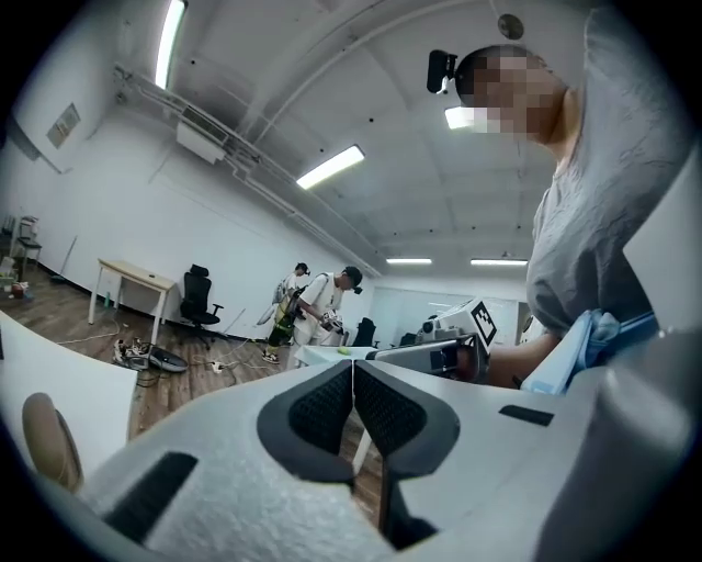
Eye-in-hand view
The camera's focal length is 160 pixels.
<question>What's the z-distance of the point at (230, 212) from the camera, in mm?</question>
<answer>2754</answer>
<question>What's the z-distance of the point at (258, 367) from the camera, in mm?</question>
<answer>2120</answer>
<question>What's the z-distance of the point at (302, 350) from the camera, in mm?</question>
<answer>1341</answer>
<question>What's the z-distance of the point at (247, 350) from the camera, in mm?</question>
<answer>2556</answer>
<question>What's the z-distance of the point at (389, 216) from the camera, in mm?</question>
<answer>4087</answer>
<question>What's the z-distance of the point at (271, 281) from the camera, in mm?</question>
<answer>3453</answer>
